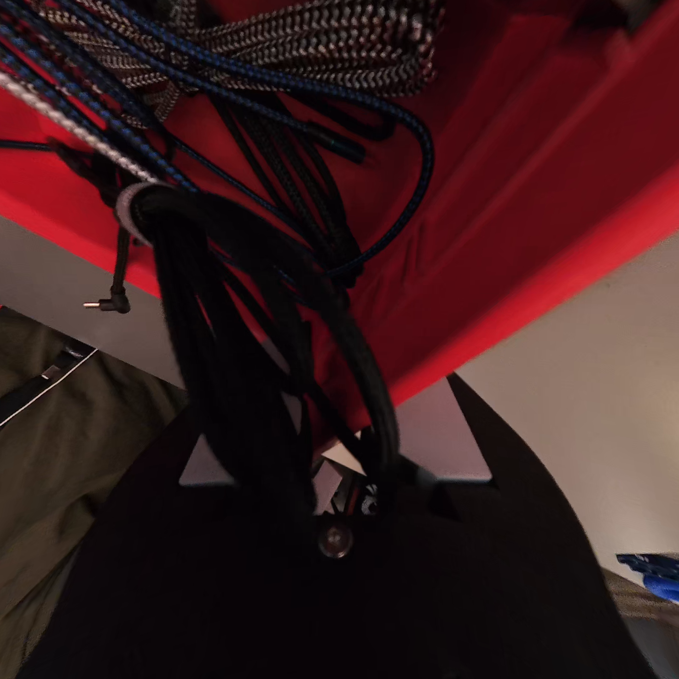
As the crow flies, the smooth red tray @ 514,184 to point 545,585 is 68 mm.
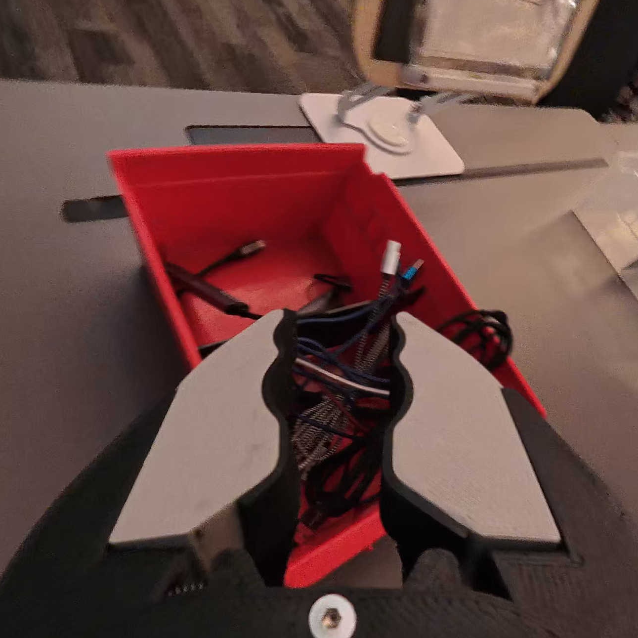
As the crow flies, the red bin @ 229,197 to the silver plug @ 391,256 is 147 mm.
